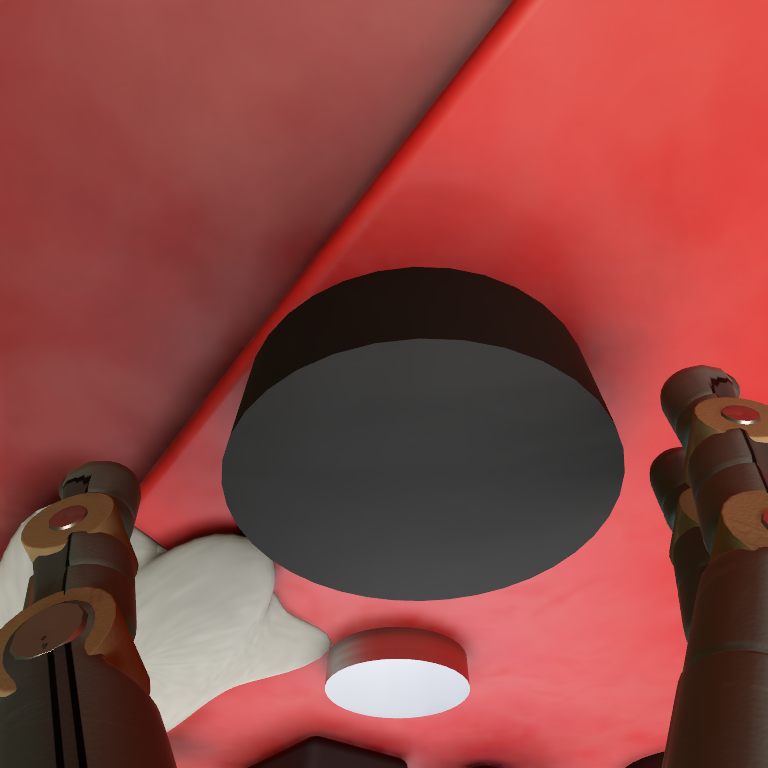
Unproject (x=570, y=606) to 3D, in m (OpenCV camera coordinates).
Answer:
(0.080, 0.095, 0.229)

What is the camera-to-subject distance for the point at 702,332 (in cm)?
14.0

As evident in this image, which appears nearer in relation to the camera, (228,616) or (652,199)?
(652,199)

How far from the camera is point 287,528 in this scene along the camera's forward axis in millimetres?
145

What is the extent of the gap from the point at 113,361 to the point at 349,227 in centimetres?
8.8

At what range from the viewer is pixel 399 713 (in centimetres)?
27.0

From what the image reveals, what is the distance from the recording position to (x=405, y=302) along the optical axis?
0.116 metres

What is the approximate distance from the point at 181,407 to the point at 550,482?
116 millimetres

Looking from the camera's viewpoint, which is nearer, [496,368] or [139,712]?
[139,712]

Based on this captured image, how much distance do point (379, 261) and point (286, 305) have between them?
0.027 m

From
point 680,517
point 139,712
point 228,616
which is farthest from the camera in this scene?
point 228,616

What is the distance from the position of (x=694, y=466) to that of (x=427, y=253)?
0.071 metres

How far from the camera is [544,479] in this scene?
0.431 feet

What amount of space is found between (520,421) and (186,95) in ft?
0.333

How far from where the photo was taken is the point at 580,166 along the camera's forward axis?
113mm

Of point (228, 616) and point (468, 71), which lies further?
point (228, 616)

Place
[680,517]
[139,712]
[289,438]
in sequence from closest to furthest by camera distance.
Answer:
[139,712] → [680,517] → [289,438]

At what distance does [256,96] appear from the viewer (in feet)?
0.380

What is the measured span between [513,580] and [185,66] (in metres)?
0.156

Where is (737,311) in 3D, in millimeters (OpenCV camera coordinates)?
(89, -18, 135)

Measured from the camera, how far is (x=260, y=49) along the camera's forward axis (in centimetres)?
11.0

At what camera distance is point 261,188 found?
0.129 meters

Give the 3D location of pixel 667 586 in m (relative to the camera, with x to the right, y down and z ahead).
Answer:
(0.115, 0.082, 0.218)
